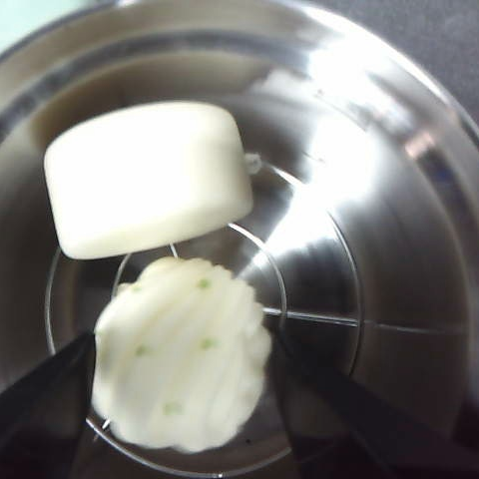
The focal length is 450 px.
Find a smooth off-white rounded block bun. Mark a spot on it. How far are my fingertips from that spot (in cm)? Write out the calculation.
Where the fingertips would meet: at (185, 345), depth: about 12.3 cm
Smooth off-white rounded block bun: at (149, 179), depth: about 12.0 cm
Ahead = object depth - fingertip depth = 12.0 - 12.3 = -0.3 cm
Right of the fingertips: about -1.0 cm
Down from the fingertips: about -4.5 cm
Total distance = sqrt(ahead^2 + right^2 + down^2) = sqrt((-0.3)^2 + (-1.0)^2 + (-4.5)^2) = 4.6 cm
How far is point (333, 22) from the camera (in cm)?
10.1
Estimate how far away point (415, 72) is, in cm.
9.5
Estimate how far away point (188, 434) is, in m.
0.12
